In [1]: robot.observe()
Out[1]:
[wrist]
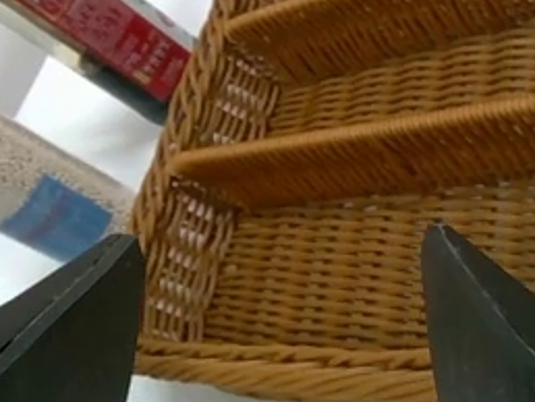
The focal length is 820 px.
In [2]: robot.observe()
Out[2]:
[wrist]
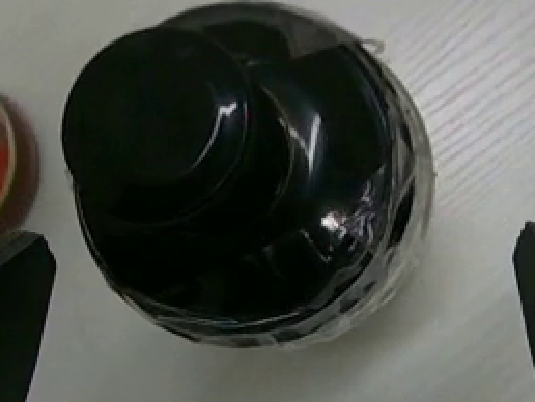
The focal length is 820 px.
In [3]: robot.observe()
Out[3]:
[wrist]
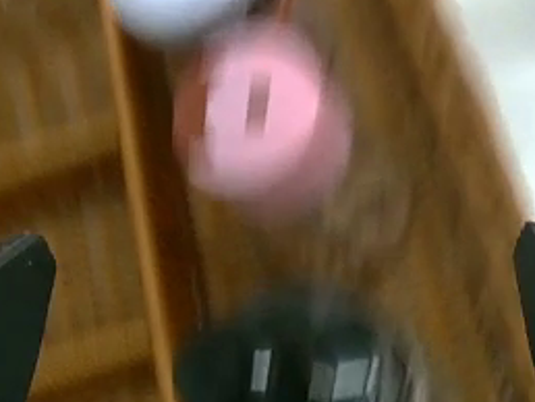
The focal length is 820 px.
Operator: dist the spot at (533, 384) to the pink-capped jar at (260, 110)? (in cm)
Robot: Approx. 12.9 cm
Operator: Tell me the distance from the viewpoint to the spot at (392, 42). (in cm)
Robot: Approx. 35.2 cm
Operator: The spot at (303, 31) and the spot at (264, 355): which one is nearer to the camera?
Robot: The spot at (264, 355)
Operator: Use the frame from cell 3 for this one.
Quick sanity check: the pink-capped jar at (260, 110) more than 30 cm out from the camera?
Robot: No
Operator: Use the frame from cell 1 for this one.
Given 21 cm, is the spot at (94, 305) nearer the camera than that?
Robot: Yes
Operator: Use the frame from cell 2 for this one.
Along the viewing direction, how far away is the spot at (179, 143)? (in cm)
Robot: Approx. 10.1 cm
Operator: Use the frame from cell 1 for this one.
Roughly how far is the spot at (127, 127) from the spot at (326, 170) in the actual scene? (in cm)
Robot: Approx. 27.5 cm
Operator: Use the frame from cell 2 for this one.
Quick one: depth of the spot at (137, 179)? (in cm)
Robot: Approx. 10.3 cm
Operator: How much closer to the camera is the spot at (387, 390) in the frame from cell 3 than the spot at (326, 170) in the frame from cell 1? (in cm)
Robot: 15.7 cm
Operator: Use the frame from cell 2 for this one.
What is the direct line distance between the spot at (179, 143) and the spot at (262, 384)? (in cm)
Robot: Approx. 14.8 cm
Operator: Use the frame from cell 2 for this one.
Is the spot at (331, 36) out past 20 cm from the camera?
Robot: No
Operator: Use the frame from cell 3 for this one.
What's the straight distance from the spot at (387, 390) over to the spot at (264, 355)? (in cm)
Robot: Approx. 3.2 cm
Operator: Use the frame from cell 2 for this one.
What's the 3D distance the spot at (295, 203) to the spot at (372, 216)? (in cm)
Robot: Approx. 1.4 cm
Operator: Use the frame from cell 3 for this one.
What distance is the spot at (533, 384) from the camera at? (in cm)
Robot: Approx. 26.7 cm
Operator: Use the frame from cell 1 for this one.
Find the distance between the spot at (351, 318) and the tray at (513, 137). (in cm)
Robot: Approx. 11.0 cm
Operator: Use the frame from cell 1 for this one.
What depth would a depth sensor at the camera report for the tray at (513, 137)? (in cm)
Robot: Approx. 29.5 cm
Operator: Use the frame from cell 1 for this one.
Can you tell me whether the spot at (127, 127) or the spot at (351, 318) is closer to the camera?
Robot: The spot at (351, 318)
